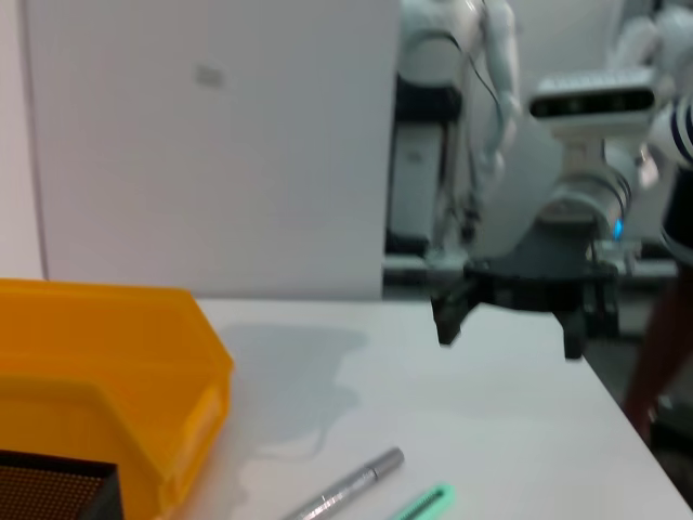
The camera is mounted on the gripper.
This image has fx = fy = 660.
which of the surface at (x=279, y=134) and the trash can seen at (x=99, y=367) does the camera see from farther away The surface at (x=279, y=134)
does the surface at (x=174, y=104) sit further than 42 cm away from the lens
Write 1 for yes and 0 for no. 1
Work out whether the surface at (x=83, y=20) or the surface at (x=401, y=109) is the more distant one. The surface at (x=401, y=109)
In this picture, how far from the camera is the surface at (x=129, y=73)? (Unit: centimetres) Roughly 71.7 cm
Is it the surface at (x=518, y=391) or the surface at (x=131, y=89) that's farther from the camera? The surface at (x=131, y=89)
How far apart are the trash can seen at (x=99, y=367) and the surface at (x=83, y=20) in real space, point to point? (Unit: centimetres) Roughly 40.2 cm
